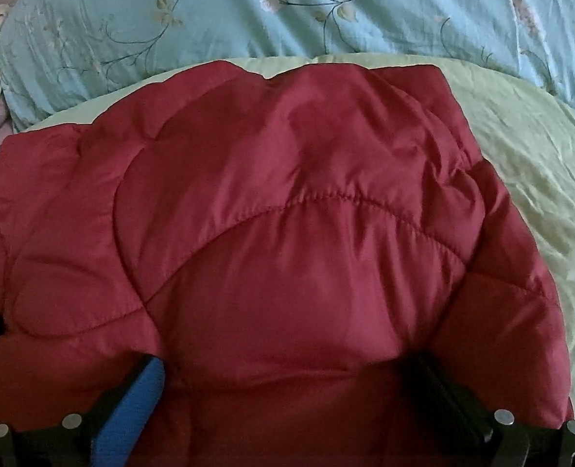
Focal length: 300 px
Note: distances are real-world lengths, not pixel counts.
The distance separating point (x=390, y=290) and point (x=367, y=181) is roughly 1.7 inches.
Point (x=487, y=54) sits 12.7 inches from the camera.
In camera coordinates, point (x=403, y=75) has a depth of 6.4 inches.
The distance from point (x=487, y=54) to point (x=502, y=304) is 17.6 inches.
